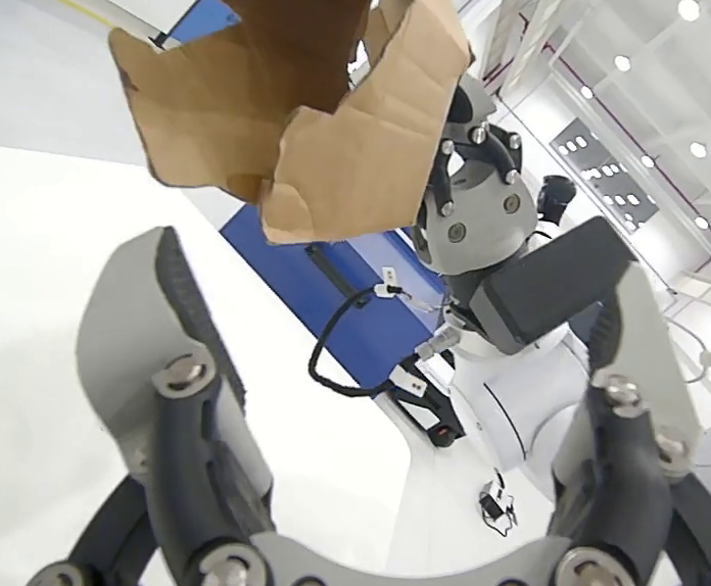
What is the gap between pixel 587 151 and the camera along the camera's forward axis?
20.174ft

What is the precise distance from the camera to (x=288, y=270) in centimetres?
84.5

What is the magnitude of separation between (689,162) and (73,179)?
6777 millimetres

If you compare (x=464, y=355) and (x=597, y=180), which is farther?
(x=597, y=180)

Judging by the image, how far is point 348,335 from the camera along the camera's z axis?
83.3 cm

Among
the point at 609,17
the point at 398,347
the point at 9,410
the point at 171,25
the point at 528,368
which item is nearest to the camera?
the point at 528,368

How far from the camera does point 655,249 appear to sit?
6.165 metres

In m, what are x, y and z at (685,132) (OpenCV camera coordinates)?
(3.797, -1.847, 5.101)

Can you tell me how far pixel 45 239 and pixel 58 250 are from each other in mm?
16

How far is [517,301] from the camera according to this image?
0.191 metres

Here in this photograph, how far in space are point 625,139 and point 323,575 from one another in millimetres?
7249

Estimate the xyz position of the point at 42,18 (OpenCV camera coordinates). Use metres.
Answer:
(-1.758, -1.531, 2.740)

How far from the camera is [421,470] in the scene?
251.9 cm

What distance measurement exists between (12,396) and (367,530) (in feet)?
1.185

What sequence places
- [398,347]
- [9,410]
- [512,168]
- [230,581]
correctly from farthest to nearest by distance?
[398,347], [9,410], [512,168], [230,581]

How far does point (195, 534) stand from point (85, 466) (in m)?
0.340

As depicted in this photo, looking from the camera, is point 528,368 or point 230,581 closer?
point 230,581

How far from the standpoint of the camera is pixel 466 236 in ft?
0.902

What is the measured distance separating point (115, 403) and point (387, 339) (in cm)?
74.5

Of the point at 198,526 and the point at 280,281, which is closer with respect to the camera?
the point at 198,526

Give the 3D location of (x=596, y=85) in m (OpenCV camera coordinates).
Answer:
(3.144, -2.725, 5.932)

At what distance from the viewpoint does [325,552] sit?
472mm

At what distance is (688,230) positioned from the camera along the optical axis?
6026 millimetres
